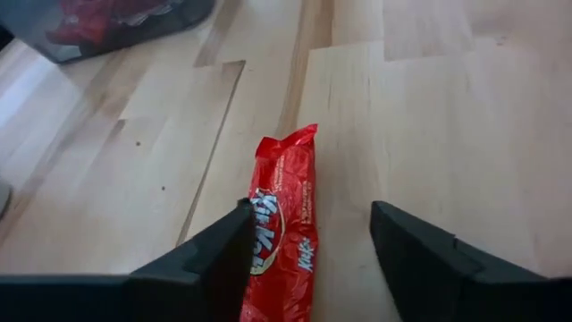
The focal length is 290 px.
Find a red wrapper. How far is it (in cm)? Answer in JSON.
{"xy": [282, 184], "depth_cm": 10.0}
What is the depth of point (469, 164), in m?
0.10
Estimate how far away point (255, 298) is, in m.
0.09
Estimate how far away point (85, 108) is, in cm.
19.5
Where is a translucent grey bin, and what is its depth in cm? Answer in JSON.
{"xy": [74, 29], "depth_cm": 24.7}
